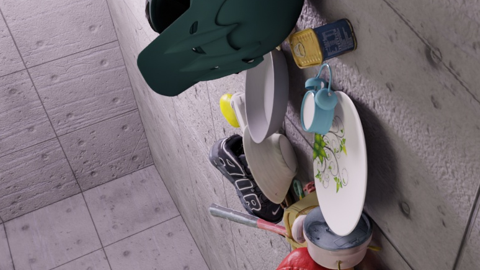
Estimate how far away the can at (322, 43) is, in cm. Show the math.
Edge pixels: (291, 53), (354, 34)
Actual size across the line of sight: about 9.5 cm
Size in pixels = sqrt((354 - 291)^2 + (53 - 34)^2) = 66 px
Focal length: about 570 px
Depth = focal length * actual size / size in pixels = 570 * 9.5 / 66 = 82.0 cm
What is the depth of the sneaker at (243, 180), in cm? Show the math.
Edge pixels: (224, 137), (275, 223)
Actual size across the line of sight: about 23.6 cm
Size in pixels = sqrt((275 - 224)^2 + (223 - 137)^2) = 100 px
Depth = focal length * actual size / size in pixels = 570 * 23.6 / 100 = 134.5 cm
